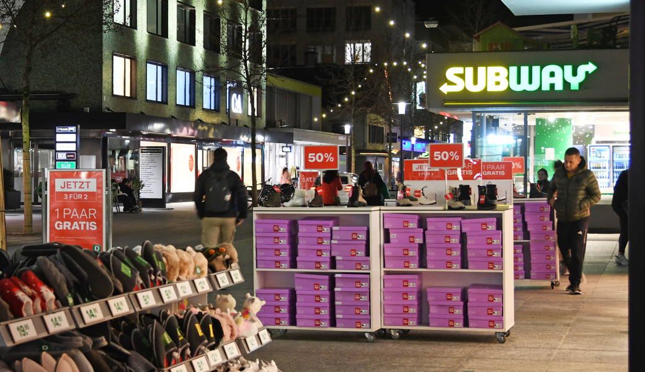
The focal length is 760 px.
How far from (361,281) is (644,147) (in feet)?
17.2

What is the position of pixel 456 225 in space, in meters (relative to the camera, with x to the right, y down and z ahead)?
(1.42, 0.42, 8.08)

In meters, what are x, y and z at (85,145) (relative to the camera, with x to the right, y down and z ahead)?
(-9.85, -1.69, 31.59)

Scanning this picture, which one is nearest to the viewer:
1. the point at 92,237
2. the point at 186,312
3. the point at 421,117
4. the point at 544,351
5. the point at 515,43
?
the point at 186,312

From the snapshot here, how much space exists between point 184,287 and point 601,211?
17797mm

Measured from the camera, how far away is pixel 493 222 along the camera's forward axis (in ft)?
26.4

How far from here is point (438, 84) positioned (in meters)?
15.7

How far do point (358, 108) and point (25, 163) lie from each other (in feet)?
104

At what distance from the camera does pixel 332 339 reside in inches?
321

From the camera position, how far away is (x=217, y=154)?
9688mm

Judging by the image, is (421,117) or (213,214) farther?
(421,117)

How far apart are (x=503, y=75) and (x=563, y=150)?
6.00m

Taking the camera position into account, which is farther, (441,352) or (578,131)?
(578,131)

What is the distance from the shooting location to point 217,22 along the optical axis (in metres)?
40.1

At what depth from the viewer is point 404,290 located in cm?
809

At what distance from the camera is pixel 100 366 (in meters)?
3.92

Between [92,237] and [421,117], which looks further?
[421,117]

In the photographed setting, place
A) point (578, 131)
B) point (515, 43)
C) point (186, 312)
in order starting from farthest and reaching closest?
point (578, 131) → point (515, 43) → point (186, 312)

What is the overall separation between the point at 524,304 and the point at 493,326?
8.16 feet

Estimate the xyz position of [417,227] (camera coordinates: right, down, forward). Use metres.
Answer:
(1.02, 0.45, 8.17)

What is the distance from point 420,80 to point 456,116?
1467 inches

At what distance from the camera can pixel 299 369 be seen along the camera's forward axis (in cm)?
676

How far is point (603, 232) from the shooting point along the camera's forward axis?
20.4 metres
